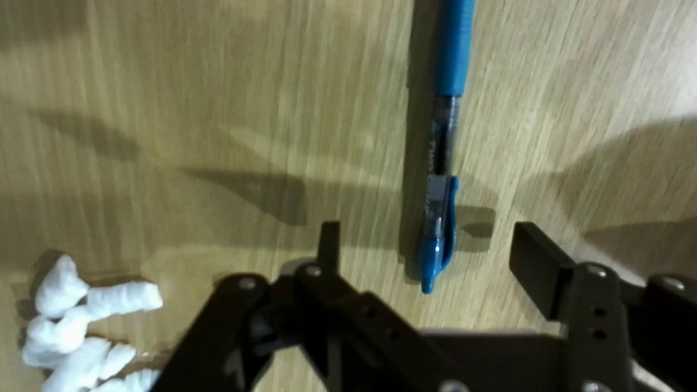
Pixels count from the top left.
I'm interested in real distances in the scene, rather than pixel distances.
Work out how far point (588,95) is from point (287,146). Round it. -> About 12 cm.
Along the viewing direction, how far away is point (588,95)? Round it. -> About 15 cm.
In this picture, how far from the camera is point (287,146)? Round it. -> About 16 cm.
